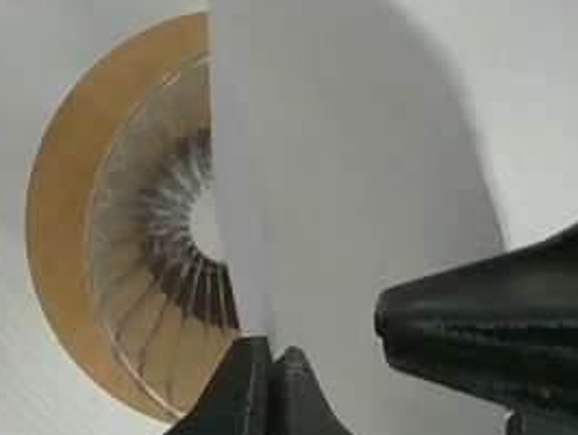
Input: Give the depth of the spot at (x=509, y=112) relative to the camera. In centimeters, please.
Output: 42.6 centimeters.
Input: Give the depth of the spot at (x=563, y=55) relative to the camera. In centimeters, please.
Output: 43.2 centimeters.
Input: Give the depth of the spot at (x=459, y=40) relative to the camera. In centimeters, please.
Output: 41.4 centimeters.
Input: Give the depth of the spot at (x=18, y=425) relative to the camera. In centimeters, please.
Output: 36.4 centimeters.
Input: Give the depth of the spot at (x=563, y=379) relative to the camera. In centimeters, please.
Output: 11.5 centimeters.
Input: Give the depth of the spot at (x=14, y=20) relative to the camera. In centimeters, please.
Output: 35.1 centimeters.
